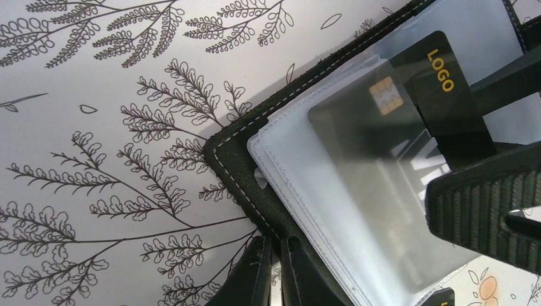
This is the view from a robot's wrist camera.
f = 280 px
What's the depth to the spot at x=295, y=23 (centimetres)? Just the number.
9.9
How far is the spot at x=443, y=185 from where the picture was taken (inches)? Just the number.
2.6
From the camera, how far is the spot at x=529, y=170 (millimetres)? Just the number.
55
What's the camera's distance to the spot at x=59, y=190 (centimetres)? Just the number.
7.7
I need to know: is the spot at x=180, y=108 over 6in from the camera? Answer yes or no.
No.
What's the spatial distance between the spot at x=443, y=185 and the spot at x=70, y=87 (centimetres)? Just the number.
10.2
